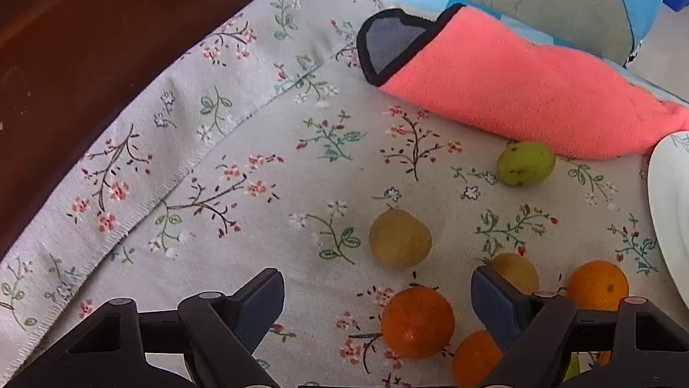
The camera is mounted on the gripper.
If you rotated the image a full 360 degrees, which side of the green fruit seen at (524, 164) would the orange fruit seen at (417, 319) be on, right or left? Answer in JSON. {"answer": "left"}
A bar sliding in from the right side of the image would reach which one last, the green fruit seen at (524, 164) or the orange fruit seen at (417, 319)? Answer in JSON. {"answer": "the orange fruit"}
